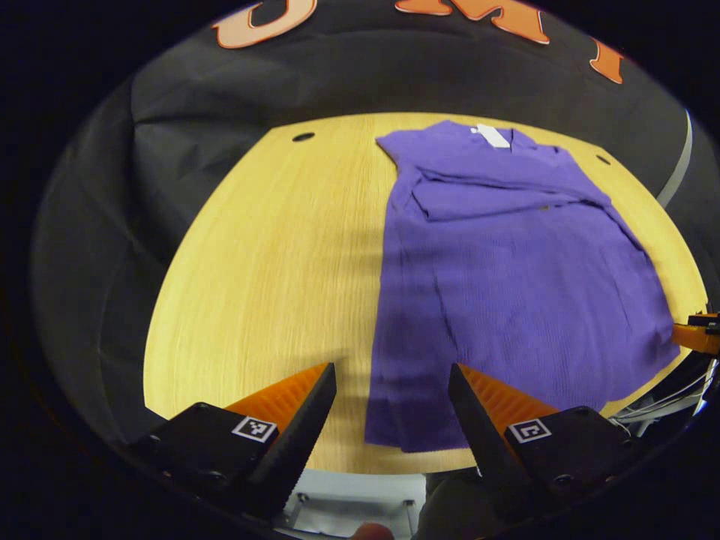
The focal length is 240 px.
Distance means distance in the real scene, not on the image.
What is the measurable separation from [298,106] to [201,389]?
0.75 m

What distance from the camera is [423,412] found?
6.33 inches

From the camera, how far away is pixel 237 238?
0.31 meters

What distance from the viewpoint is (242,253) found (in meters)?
0.29

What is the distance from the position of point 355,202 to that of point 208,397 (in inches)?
13.00

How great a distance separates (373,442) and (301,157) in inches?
20.45

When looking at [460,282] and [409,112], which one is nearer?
[460,282]

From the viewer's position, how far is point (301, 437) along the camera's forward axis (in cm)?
7.6

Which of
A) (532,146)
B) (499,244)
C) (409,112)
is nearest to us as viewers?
(499,244)

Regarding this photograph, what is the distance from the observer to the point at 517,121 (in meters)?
0.45

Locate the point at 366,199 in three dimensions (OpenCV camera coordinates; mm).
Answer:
(7, -111, 317)

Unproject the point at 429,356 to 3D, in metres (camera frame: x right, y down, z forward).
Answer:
(0.058, 0.084, 0.187)

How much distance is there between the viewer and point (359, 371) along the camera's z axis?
0.19 m

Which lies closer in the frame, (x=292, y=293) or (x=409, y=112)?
(x=292, y=293)

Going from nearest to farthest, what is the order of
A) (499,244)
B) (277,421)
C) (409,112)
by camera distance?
1. (277,421)
2. (499,244)
3. (409,112)

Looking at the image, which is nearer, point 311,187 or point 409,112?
point 311,187

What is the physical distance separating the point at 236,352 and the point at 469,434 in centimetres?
22.8

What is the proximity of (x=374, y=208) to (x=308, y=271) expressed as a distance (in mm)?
126

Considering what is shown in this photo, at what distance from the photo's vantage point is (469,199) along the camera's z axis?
0.28 m

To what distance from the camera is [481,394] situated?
3.66 inches

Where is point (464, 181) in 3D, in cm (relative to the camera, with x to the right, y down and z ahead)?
(14.7, -14.7, 30.1)

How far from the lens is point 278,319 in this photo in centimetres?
23.2

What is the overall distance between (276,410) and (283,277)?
0.626 ft
